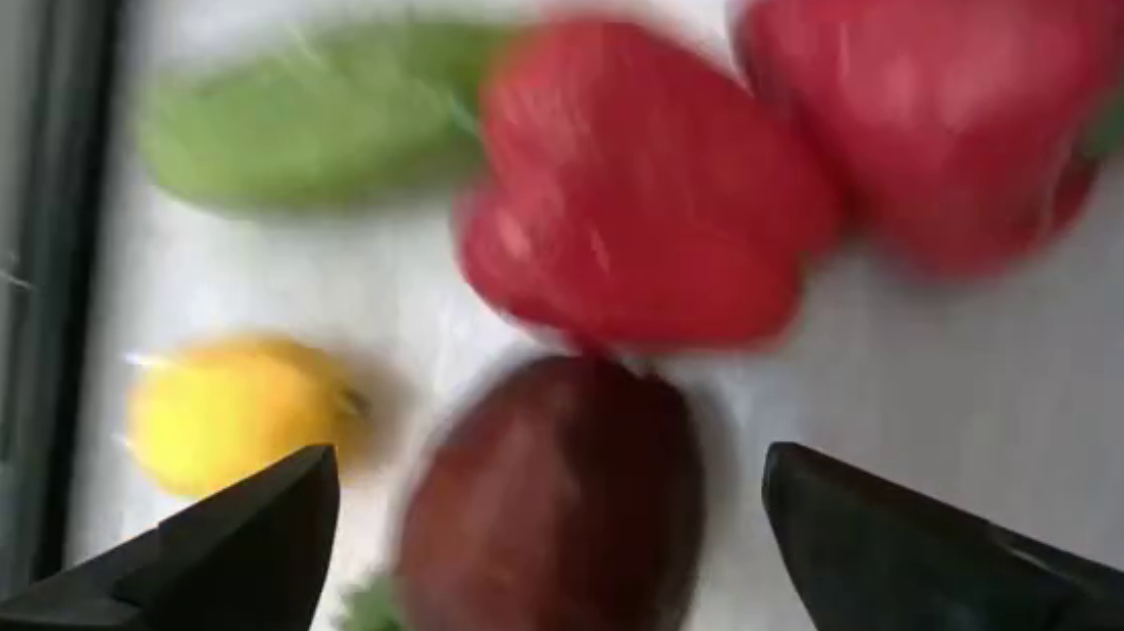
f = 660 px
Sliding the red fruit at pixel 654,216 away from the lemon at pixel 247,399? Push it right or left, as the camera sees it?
Right.
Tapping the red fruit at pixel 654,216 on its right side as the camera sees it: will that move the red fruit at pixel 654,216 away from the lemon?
No.
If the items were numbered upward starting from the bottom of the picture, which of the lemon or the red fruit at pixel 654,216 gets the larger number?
The red fruit.
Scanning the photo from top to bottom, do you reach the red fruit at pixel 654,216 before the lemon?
Yes.
